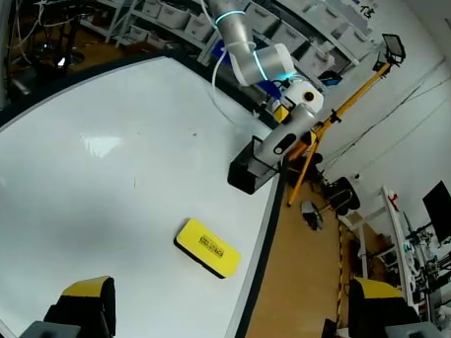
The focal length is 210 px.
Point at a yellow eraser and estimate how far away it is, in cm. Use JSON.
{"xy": [199, 243], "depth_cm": 32.5}
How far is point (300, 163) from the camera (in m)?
2.110
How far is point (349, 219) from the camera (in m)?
2.571
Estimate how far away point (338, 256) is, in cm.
200.7
